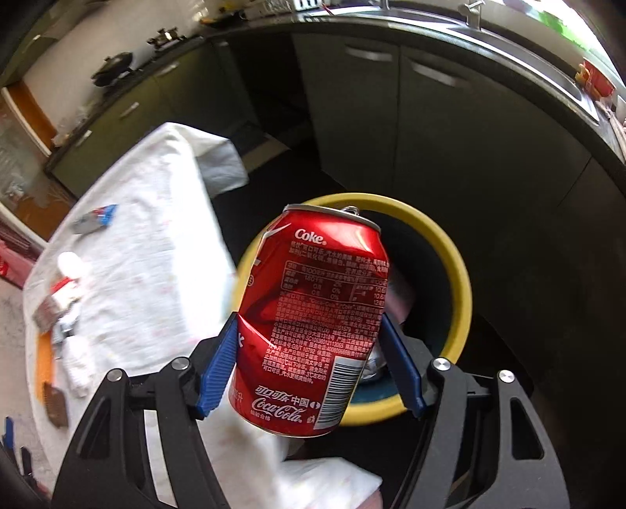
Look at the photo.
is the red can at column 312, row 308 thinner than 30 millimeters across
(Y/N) N
